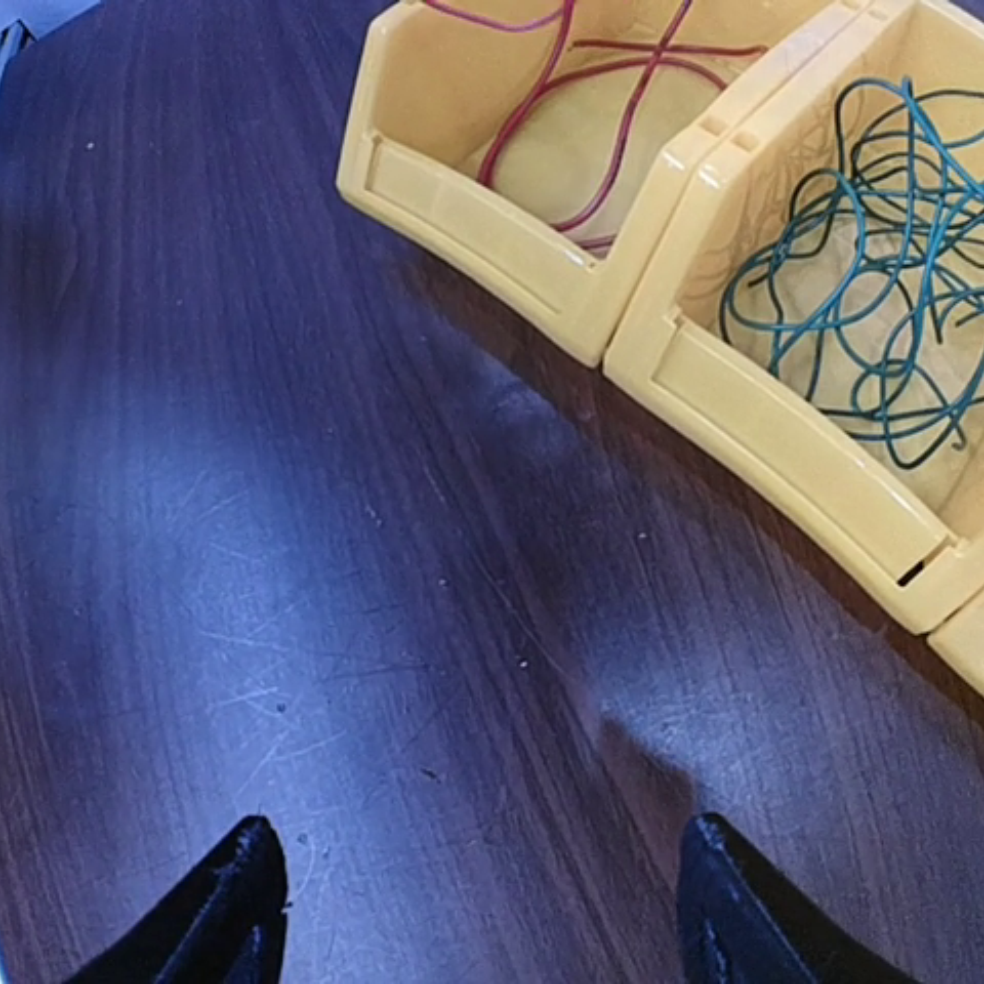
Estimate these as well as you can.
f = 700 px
Input: What lateral offset separates the yellow bin at pixel [443, 80] from the gripper's fingertips in inches?
Output: 0.5 inches to the left.
Input: Estimate how much forward motion is left before the fingertips come level with the yellow bin at pixel [443, 80].
(a) 3.8 inches
(b) 8.3 inches
Output: (b)
